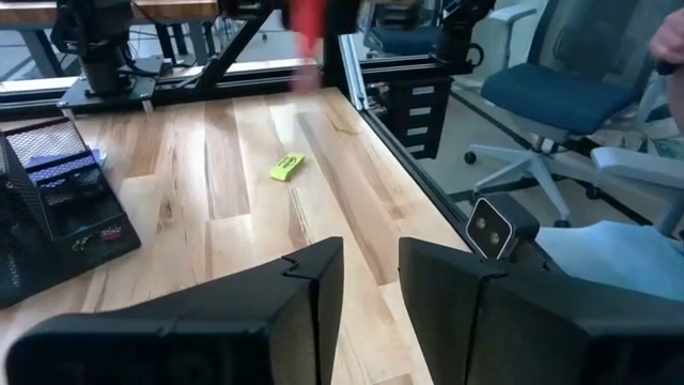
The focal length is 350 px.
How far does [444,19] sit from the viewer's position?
25.00 inches

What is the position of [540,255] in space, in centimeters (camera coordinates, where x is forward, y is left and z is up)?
(25.0, -14.3, -4.3)

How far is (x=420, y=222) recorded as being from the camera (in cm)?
34.3

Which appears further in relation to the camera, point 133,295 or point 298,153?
point 298,153

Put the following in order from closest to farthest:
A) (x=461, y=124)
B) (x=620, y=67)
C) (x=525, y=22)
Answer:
(x=620, y=67) < (x=525, y=22) < (x=461, y=124)

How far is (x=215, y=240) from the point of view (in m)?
0.32

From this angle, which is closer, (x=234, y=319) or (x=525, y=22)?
(x=234, y=319)

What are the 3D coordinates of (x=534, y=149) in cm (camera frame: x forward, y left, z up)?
(186.7, -103.4, 25.1)

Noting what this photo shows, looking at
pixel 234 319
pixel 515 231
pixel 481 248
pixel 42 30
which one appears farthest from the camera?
pixel 42 30

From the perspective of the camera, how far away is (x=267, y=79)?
599 millimetres

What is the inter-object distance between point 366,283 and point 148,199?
0.25 meters

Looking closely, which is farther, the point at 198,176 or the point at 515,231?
the point at 198,176

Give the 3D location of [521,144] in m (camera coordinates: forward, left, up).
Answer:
(2.247, -1.152, 0.329)

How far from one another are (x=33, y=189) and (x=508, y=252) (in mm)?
379

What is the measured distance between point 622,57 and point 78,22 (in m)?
1.98

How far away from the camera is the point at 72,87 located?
0.54 meters

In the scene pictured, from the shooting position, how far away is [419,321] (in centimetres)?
9.2

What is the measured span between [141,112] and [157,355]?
0.59 metres

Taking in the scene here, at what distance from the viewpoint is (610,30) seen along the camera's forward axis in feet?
5.08

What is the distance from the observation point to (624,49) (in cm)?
152.9

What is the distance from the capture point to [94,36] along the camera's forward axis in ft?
1.58

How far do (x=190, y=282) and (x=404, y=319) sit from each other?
0.17 metres

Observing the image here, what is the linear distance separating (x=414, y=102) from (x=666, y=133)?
1732 millimetres
